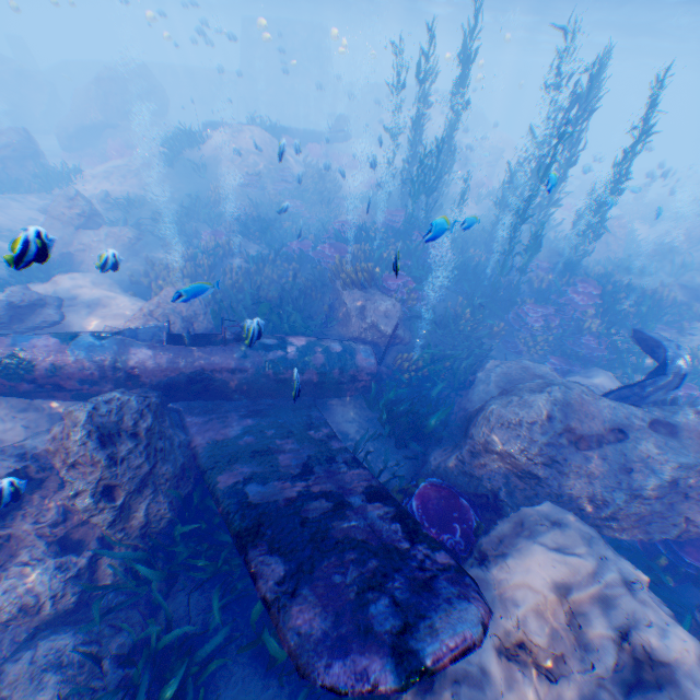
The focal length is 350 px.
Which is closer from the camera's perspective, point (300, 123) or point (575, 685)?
point (575, 685)

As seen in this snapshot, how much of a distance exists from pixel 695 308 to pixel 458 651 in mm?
15334

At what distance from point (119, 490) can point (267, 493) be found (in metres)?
2.14

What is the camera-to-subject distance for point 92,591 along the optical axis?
17.6 feet

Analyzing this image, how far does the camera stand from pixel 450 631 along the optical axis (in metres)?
2.91

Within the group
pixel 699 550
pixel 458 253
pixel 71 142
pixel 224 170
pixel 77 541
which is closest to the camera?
pixel 77 541

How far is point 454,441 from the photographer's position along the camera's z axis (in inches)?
305

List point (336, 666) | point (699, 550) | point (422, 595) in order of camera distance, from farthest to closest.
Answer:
point (699, 550)
point (422, 595)
point (336, 666)

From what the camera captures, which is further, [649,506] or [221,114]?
[221,114]

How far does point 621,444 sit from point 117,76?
3593 cm

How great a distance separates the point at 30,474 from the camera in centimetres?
541

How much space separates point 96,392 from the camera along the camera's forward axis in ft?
22.0

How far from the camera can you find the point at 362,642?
2.94 metres

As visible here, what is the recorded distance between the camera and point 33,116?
29.0m

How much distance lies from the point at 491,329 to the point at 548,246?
9.46 meters

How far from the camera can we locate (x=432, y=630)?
2947 millimetres

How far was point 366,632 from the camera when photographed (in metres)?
3.02

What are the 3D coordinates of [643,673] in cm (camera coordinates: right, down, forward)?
(315, 346, 375)

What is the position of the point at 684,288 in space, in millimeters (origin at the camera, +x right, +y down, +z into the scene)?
(12963, -2397, 13578)

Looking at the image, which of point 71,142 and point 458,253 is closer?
point 458,253

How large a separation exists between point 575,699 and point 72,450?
21.9 ft

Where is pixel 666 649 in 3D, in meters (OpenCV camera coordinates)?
(3.27, 3.09, 3.62)

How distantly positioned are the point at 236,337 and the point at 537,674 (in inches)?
274
